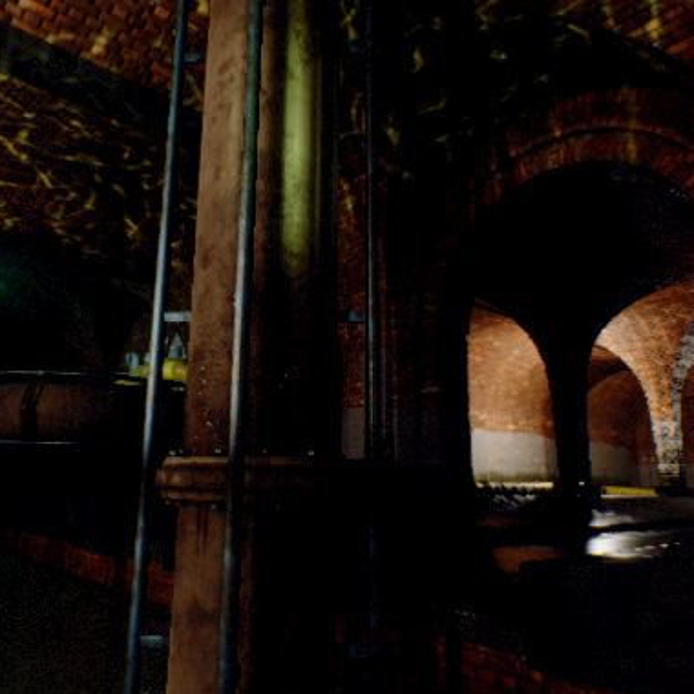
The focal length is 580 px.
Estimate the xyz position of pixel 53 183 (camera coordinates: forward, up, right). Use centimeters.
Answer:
(853, 247, -447)

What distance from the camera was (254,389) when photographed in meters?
3.47

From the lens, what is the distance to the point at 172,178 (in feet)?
14.2

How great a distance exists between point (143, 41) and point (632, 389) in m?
23.3

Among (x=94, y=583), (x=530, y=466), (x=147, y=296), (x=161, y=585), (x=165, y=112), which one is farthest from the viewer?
(x=530, y=466)

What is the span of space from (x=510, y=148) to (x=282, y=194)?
4424mm

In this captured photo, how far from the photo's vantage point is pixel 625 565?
3.50m

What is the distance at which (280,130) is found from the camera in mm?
3895

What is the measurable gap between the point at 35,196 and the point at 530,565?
863 centimetres

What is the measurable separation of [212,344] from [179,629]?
169cm

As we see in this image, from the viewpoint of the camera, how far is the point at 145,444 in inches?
152

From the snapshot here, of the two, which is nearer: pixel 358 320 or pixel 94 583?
pixel 358 320

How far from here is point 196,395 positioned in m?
3.60

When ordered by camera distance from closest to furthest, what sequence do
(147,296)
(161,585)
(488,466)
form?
(161,585)
(147,296)
(488,466)

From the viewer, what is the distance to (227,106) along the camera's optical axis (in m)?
3.99

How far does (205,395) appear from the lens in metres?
3.56

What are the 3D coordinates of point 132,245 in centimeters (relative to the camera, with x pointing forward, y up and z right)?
(1038, 184, -396)

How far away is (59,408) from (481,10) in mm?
7602

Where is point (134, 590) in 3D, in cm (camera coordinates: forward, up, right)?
(365, -158, -138)

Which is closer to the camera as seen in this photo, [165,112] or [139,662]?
[139,662]

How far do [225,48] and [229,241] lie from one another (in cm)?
151

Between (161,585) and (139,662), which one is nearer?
(139,662)

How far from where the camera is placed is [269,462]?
329cm
